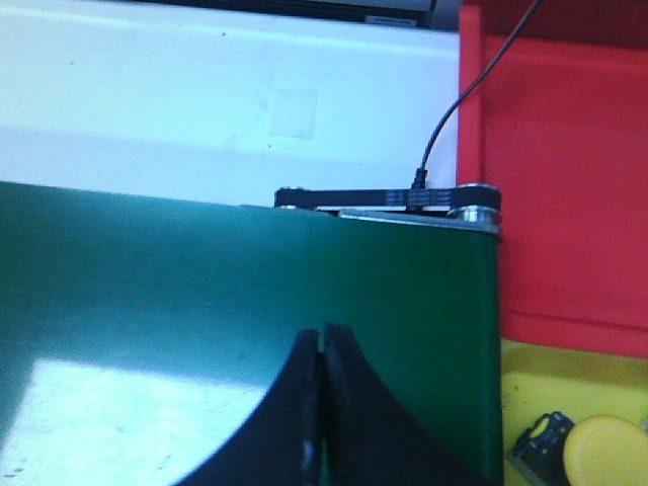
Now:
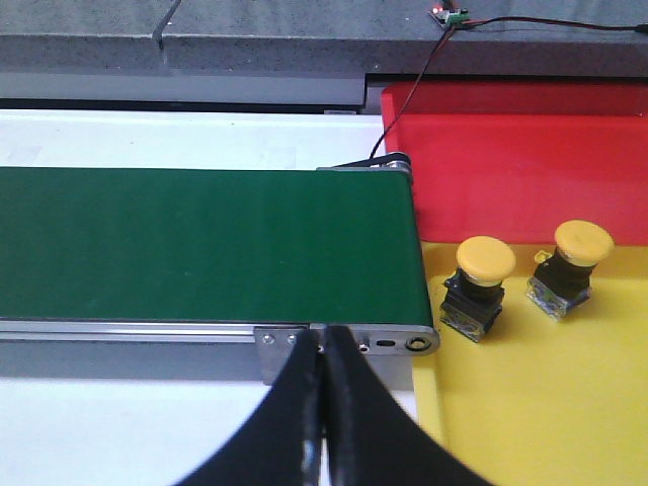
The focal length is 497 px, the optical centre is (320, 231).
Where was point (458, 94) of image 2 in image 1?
[590, 13]
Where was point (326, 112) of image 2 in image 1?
[369, 20]
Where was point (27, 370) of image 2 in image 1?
out of view
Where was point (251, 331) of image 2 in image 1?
out of view
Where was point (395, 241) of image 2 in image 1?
[463, 402]
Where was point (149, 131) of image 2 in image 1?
[97, 40]
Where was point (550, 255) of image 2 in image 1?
out of view
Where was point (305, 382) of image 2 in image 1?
on the gripper
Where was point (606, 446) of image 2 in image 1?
out of view
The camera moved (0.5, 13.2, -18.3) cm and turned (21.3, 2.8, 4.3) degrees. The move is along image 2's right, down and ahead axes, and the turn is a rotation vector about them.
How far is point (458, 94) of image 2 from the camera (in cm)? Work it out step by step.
Match in image 1: (590, 13)
Lens distortion: small
Corrected for the turn = (590, 13) rotated by (-21.3, -2.8, -4.3) degrees = (529, 197)
Shift in y = 197 - 94 = 103 px
Pixels from centre = 197 - 231 = -34 px
Depth = (focal length × move down - pixels from centre × move ahead) / shift = (497 × 13.2 - (-34) × (-18.3)) / 103 = (6560.4 - 622.2) / 103 = 5938.2 / 103 = 57.7 cm
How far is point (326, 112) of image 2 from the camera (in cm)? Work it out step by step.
Match in image 1: (369, 20)
Lens distortion: small
Corrected for the turn = (369, 20) rotated by (-21.3, -2.8, -4.3) degrees = (333, 215)
Shift in y = 215 - 112 = 103 px
Pixels from centre = 215 - 231 = -16 px
Depth = (focal length × move down - pixels from centre × move ahead) / shift = (497 × 13.2 - (-16) × (-18.3)) / 103 = (6560.4 - 292.8) / 103 = 6267.6 / 103 = 60.9 cm
